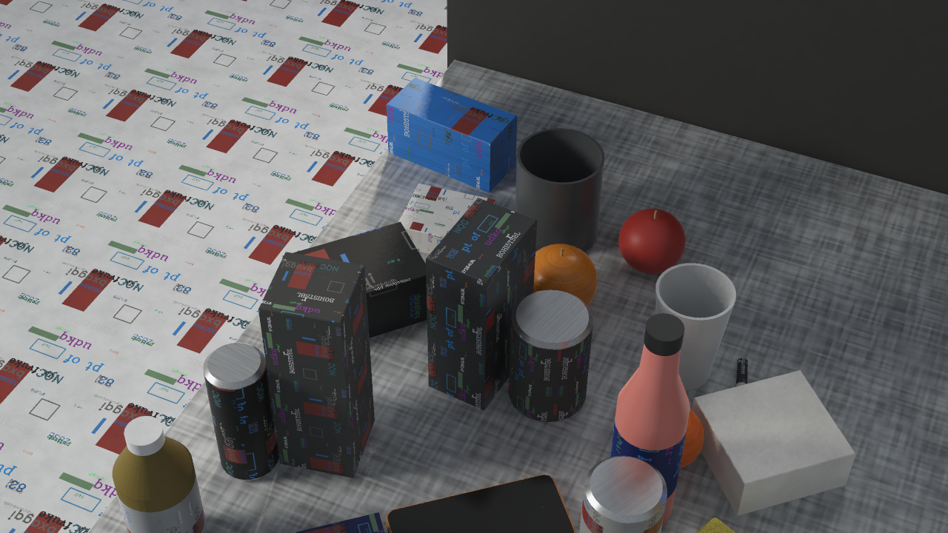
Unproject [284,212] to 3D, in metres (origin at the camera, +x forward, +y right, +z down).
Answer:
(2.843, -0.383, -0.109)

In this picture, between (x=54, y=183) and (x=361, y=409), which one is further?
(x=54, y=183)

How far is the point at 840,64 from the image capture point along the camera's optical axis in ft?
4.953

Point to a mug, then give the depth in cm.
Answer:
(561, 201), 142.2 cm

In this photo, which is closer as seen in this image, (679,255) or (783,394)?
(783,394)

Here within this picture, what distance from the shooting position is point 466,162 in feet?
5.056

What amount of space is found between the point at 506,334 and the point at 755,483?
0.863 feet

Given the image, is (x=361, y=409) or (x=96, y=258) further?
(x=96, y=258)

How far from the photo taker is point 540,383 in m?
1.279

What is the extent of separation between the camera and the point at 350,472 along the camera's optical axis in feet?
4.155

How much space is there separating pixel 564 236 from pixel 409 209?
0.168 m

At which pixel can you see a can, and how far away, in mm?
(241, 410), 1197 mm

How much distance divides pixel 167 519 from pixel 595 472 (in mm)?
350

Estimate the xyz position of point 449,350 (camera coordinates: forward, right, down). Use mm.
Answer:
(1298, -23, 78)

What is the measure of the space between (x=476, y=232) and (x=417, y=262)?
0.143 metres

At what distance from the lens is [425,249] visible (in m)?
1.479

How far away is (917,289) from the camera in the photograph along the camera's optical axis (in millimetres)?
1451

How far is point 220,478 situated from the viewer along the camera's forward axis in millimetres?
1271

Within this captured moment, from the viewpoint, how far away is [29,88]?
3131 millimetres
